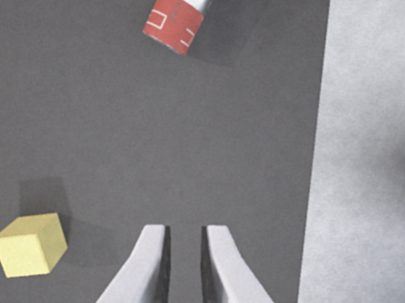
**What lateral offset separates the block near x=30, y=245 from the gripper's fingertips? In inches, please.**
3.9in to the left.

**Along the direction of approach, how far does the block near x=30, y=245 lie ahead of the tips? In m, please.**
0.054m.

